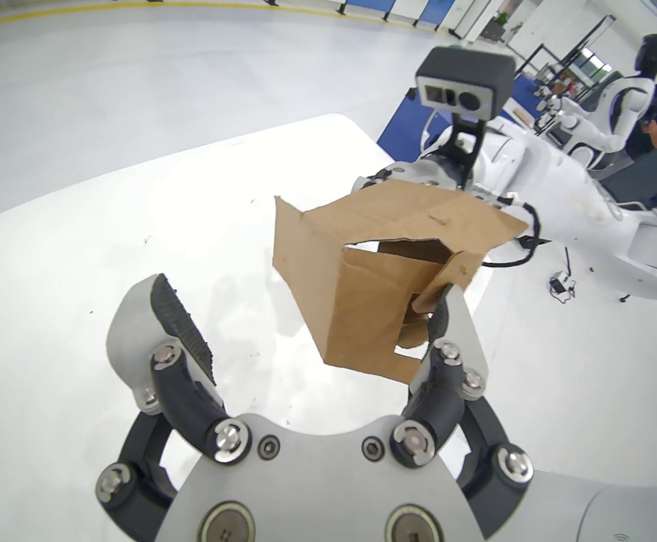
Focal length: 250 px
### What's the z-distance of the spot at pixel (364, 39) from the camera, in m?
3.113 m

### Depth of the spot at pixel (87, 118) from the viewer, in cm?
115.0 cm

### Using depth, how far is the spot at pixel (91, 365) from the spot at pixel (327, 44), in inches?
141.2 in

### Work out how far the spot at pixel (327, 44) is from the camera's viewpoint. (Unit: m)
2.597 m

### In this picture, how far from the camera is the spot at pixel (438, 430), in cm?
6.2 cm

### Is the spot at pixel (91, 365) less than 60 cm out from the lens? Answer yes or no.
Yes

